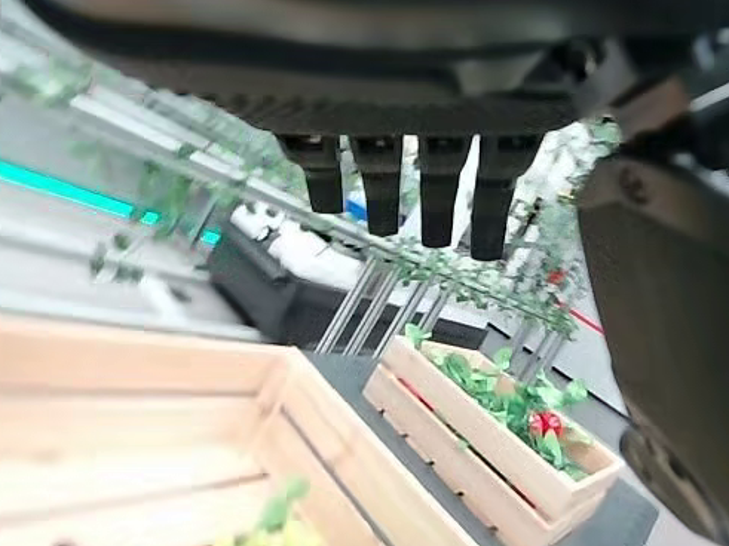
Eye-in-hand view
how far away is pixel <710, 499> from the camera in this shot
I need it in mm. Tell me briefly.
Looks like 80 mm.

So how far away from us is pixel <512, 114> in this picture in mm? Answer in a sentence.
It's roughly 66 mm from the lens.

What is the distance between the camera and pixel <12, 508> in mm? Answer in a sentence.
That's 354 mm.

I want to know how far pixel <468, 523> is from the camera. I need it in mm. Tell me briefly.
About 654 mm from the camera.

